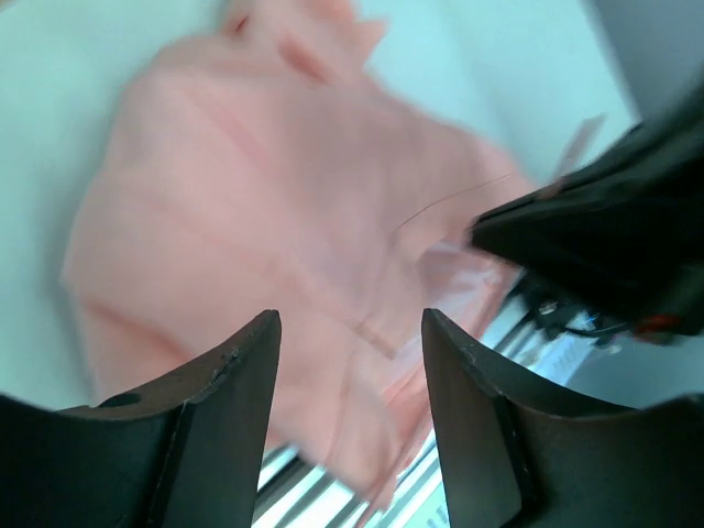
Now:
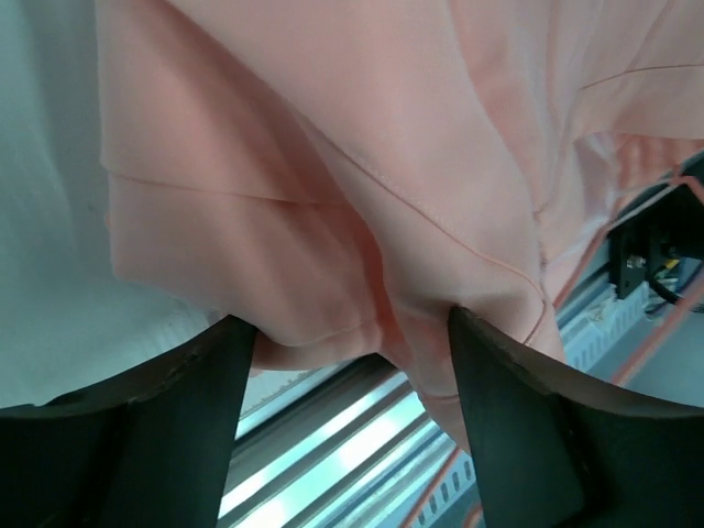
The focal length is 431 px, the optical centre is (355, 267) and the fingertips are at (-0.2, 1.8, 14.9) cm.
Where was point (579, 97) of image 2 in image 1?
[401, 231]
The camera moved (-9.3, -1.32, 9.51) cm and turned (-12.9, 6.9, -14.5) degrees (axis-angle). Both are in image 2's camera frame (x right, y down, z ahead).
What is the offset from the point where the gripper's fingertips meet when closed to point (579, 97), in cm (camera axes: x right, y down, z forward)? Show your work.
In image 1: (401, 231)
Lens distortion: small
Without the rotation = (401, 231) rotated by (12.9, -6.9, 14.5) degrees = (370, 138)
Parallax in x = 370 − 579 = -209 px
Pixels from centre = 370 − 355 = 15 px
Depth = (focal length × move right − pixels from centre × move ahead) / parallax = (431 × (-9.3) − 15 × 9.51) / (-209) = (-4008.3 − 142.65) / (-209) = -4150.95 / (-209) = 19.9 cm
Right of the camera = (x − centre x) × depth / focal length = (579 − 355) × 19.9 / 431 = 10.3 cm
Down from the camera = (y − centre y) × depth / focal length = (97 − 267) × 19.9 / 431 = -7.8 cm
Offset = (right, down, depth) − fingertips = (10.3, -7.8, 19.9) − (-0.2, 1.8, 14.9) = (10.5, -9.6, 5.0) cm
Between the fingers? no
